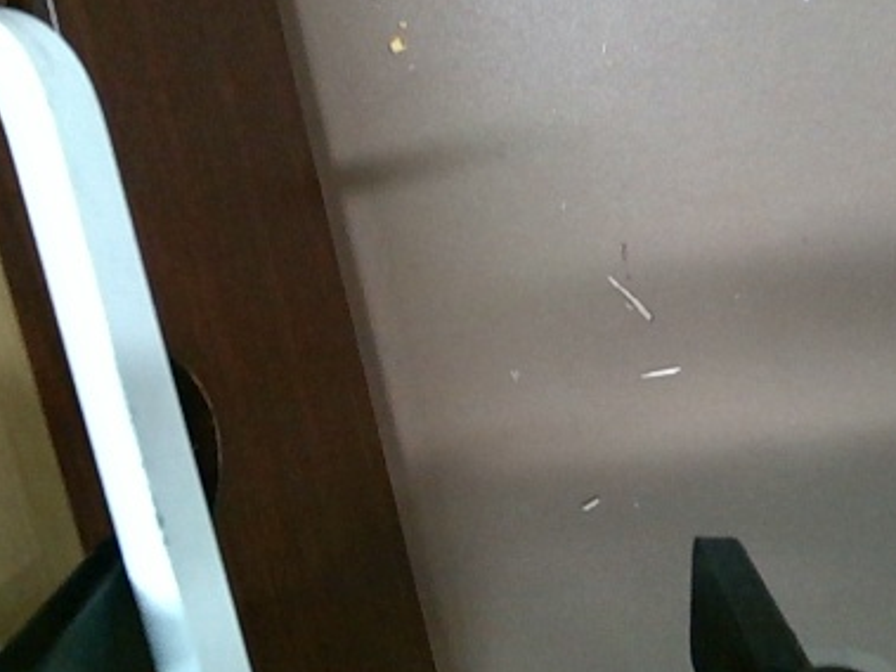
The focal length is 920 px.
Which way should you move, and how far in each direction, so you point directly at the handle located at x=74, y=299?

left by 4.6 centimetres and up by 5.3 centimetres

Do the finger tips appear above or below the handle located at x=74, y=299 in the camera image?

below

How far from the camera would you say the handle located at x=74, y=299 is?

12.7 centimetres

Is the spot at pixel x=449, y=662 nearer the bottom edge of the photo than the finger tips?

yes

